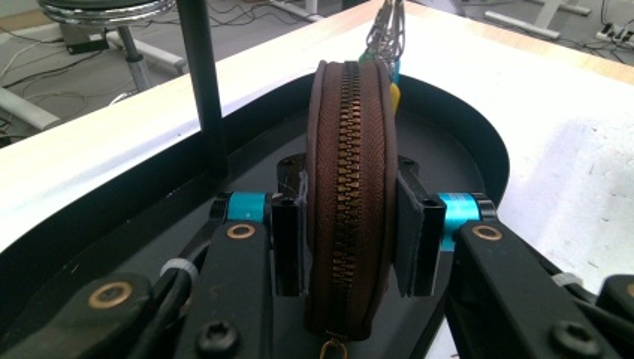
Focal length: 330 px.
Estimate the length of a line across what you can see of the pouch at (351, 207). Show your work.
Actual size: about 9.3 cm
Edges: (351, 62), (351, 340)
Size in pixels = 340 - 62 = 278 px
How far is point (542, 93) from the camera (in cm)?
30.3
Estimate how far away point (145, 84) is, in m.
1.002
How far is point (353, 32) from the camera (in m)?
0.391
